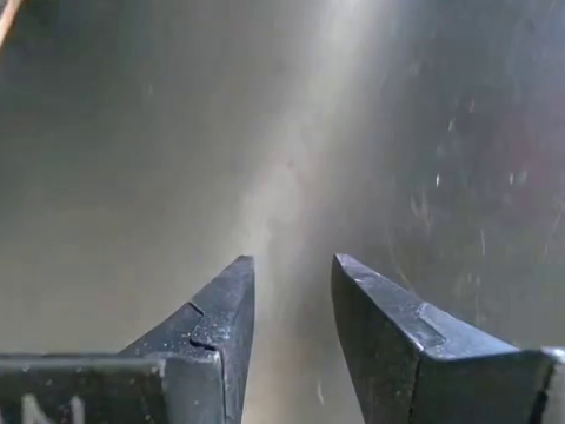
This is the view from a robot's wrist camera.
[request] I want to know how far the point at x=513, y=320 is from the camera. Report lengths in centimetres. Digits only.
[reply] 22.1
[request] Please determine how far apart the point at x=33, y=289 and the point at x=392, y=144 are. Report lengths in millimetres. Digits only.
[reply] 252
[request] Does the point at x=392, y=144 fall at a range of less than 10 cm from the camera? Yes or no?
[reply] no
